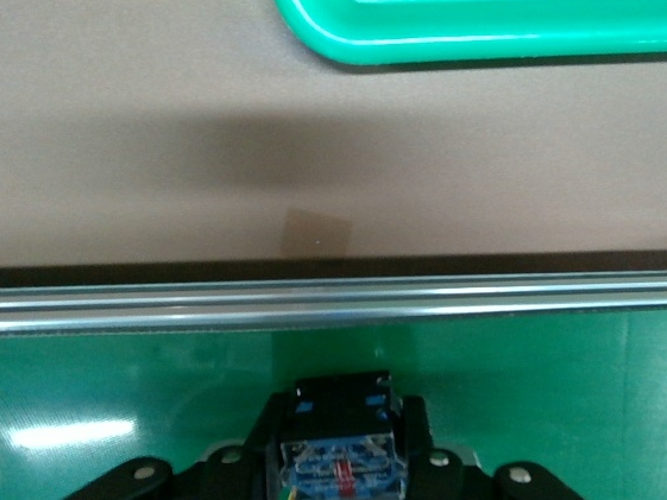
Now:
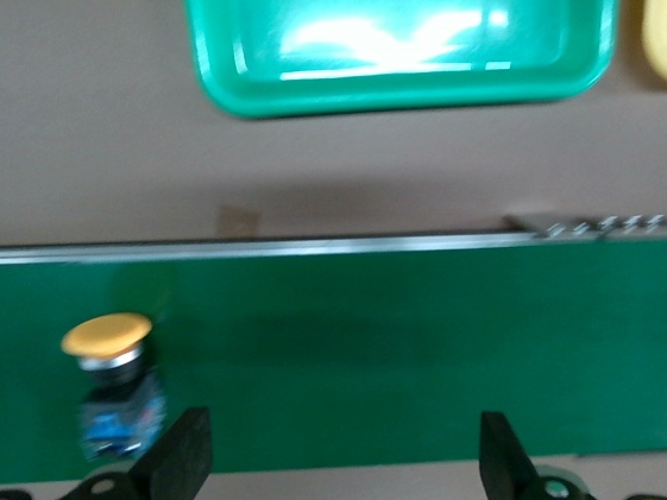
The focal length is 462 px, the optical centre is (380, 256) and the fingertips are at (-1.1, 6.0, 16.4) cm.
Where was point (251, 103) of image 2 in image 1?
[355, 42]
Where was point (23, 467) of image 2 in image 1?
out of view
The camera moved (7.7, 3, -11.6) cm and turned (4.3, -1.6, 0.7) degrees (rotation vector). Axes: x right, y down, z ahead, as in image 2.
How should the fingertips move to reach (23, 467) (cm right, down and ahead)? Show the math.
In image 1: out of view, so can't triangulate
Depth by eye ≈ 28.8 cm
Right of the camera ≈ -22.5 cm
Down from the camera ≈ 13.4 cm
Offset = (right, down, depth) - fingertips = (-22.5, 13.4, 28.8) - (-1.1, 6.0, 16.4) = (-21.4, 7.4, 12.4) cm
Between the fingers? no
